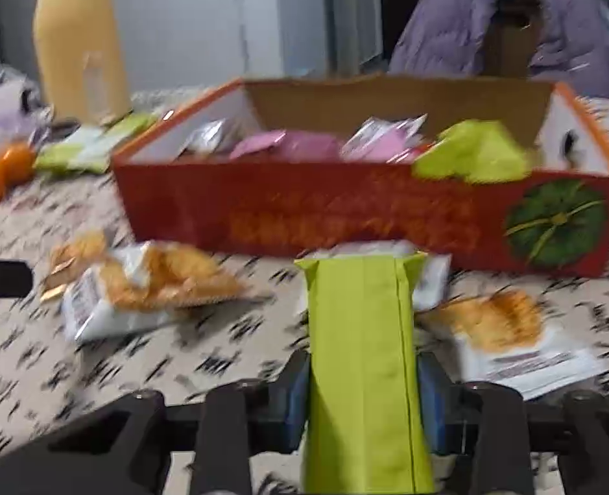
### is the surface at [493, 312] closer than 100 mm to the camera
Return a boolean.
False

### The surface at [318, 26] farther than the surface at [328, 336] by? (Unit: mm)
Roughly 3113 mm.

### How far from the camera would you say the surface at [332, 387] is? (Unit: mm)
It's about 122 mm away.

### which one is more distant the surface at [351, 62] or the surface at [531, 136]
The surface at [351, 62] sits farther back.

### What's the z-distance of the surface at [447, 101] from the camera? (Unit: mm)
436 mm, roughly.

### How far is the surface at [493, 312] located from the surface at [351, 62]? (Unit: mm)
Roughly 4126 mm in a straight line.

